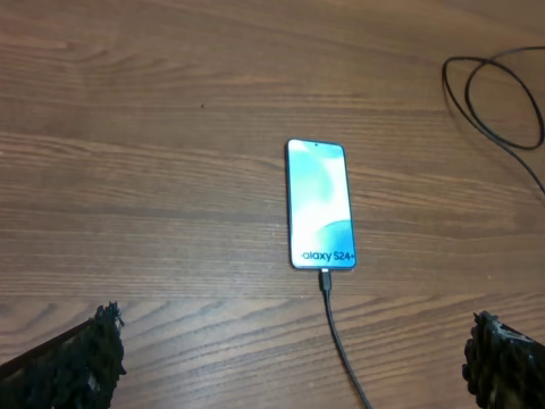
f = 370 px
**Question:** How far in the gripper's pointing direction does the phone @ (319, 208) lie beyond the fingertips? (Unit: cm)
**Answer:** 30.5

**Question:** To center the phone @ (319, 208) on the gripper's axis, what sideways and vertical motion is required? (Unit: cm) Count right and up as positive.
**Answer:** 2.3, -11.6

